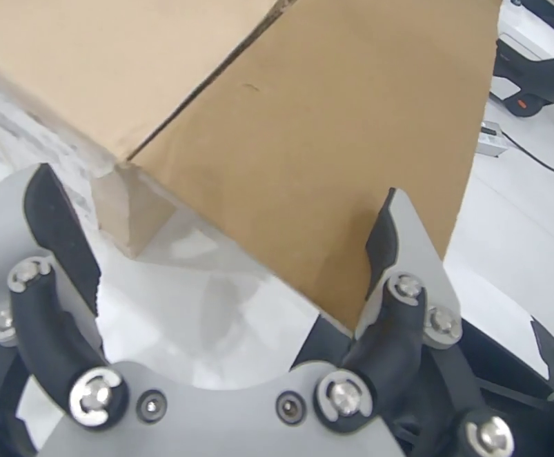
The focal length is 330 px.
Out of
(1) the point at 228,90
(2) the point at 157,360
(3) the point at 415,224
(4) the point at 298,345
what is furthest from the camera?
(4) the point at 298,345

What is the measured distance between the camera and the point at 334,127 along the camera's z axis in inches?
5.44

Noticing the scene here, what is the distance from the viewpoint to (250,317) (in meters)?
0.266

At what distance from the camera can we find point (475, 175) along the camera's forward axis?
1455mm

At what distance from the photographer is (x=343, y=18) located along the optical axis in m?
0.175

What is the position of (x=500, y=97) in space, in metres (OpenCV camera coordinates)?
(1.084, -0.632, 1.656)

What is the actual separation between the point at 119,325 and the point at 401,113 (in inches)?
8.78

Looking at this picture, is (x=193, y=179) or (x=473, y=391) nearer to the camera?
(x=473, y=391)

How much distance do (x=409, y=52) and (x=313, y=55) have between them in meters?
0.065

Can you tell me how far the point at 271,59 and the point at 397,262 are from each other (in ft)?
0.344

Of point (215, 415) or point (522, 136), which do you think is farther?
point (522, 136)

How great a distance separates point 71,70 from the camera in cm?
11.1

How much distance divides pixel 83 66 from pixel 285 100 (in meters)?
0.086

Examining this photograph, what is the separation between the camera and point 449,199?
149 millimetres

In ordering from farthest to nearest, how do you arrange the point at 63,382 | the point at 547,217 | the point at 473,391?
the point at 547,217 → the point at 473,391 → the point at 63,382

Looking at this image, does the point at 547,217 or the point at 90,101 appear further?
the point at 547,217

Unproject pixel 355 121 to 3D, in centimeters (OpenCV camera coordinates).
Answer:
(3.4, -4.6, 14.4)

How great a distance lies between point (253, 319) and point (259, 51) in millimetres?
195

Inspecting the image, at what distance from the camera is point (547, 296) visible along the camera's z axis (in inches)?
54.54

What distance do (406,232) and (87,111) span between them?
0.117m

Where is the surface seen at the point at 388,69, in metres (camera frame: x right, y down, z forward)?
(0.059, -0.084, 0.174)

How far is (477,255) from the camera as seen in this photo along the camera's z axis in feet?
4.363

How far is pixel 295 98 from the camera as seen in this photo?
141mm
